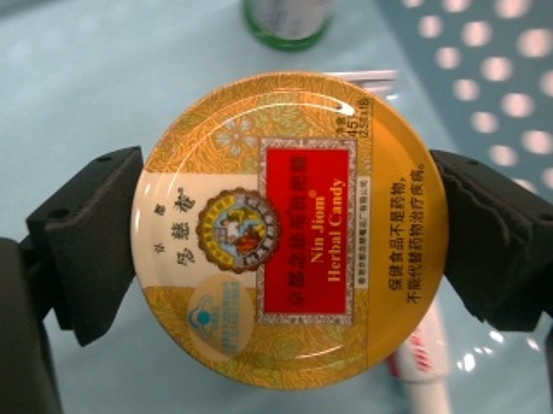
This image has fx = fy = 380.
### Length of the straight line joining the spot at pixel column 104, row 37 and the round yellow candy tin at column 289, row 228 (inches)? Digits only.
5.3

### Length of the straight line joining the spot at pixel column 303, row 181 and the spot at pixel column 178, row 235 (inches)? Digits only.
1.1

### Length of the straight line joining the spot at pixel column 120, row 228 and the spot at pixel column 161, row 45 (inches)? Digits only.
4.4

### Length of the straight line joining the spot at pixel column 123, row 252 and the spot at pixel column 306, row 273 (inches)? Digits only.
1.5

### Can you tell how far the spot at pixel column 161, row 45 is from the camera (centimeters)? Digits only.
15.9

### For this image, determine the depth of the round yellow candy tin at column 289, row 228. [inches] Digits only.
2.9

